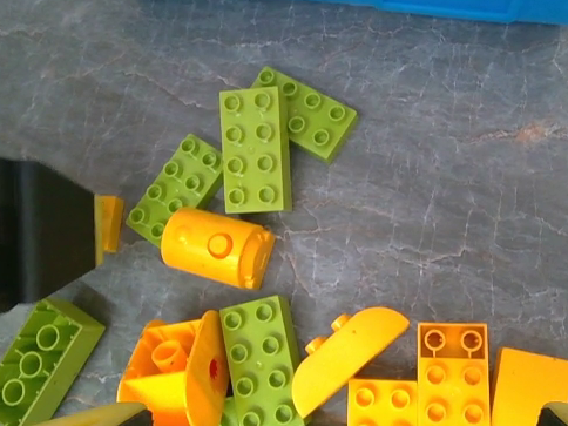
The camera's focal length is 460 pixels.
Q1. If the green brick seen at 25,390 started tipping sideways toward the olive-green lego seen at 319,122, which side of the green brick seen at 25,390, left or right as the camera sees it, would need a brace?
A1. right

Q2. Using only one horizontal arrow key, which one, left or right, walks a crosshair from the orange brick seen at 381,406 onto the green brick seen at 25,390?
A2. left

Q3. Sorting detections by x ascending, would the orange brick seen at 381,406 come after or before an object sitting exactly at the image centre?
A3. after

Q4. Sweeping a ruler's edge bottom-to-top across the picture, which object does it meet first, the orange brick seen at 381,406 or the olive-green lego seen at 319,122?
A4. the orange brick

